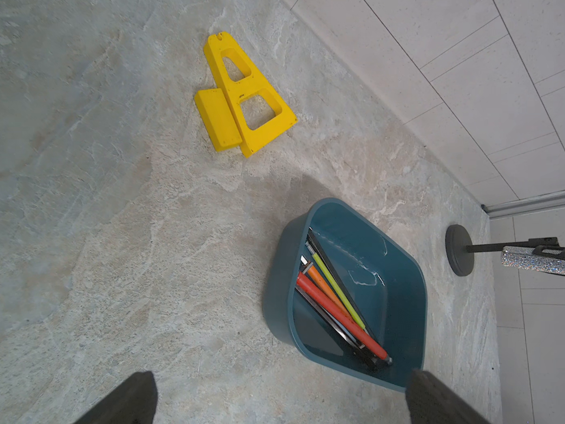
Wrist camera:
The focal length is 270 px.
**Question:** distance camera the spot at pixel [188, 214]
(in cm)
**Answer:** ~26.8 cm

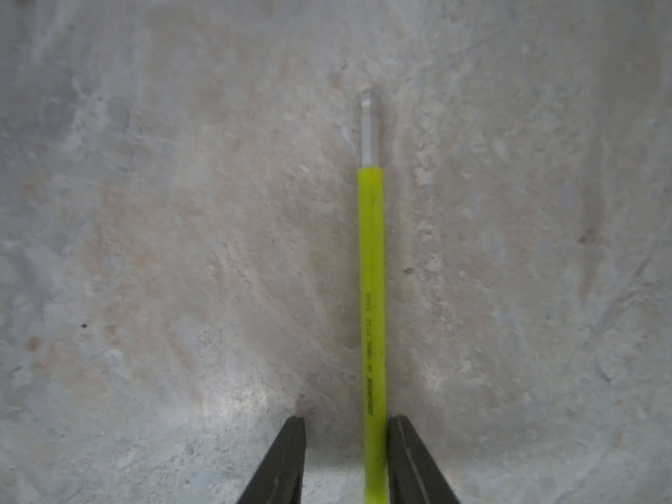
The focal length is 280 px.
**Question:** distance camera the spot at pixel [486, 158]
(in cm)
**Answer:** ~8.5 cm

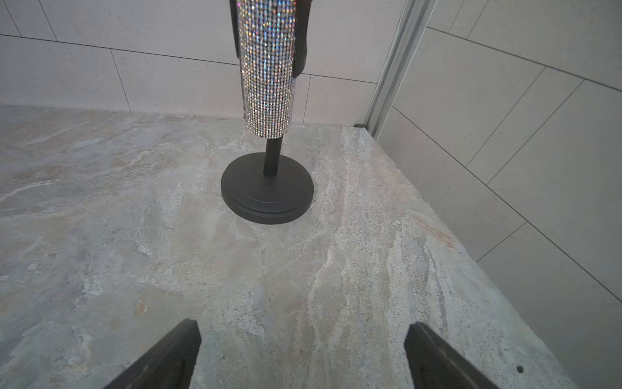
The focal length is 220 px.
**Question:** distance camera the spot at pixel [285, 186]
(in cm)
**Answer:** ~26.6 cm

